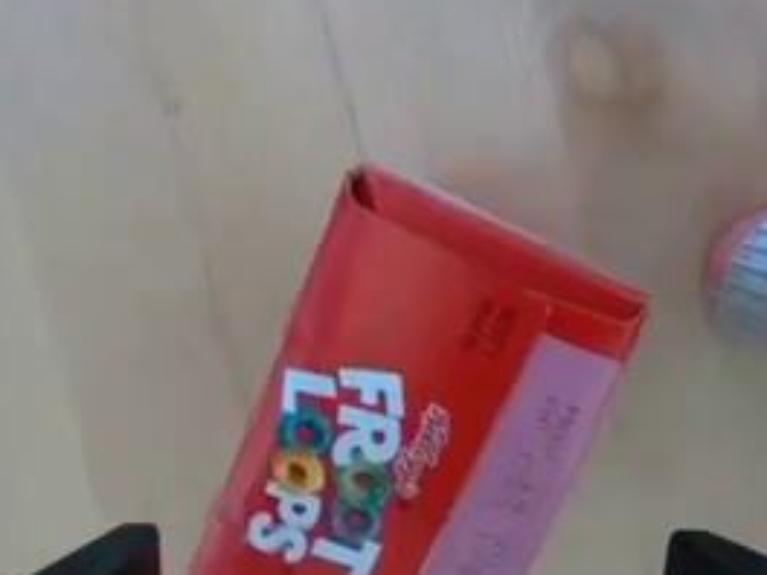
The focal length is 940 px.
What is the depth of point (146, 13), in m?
0.236
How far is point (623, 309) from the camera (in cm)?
11.9
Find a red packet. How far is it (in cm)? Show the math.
Location: (460, 341)
Endpoints: (261, 401), (548, 527)
Size in pixels = √((548 − 261)² + (527 − 401)²) = 313 px
Real size ≈ 4.1 cm
Depth = focal length × real size / size in pixels = 940 × 4.1 / 313 = 12.3 cm
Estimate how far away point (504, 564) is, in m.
0.125
